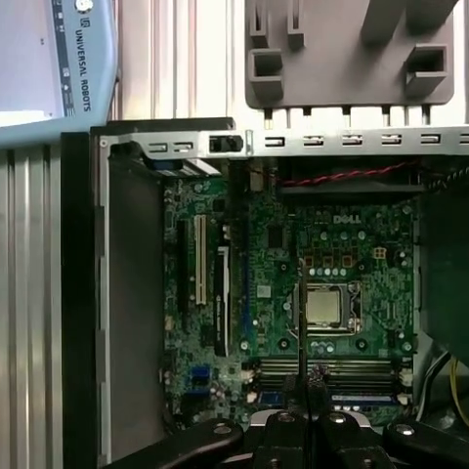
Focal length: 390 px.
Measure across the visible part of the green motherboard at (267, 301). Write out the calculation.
True span ≈ 24.2 cm
Endpoints: (165, 301), (413, 301)
Apparent span = 413 − 165 = 248 px
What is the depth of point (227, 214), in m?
0.31
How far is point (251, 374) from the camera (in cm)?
36.3
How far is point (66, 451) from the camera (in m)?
0.23
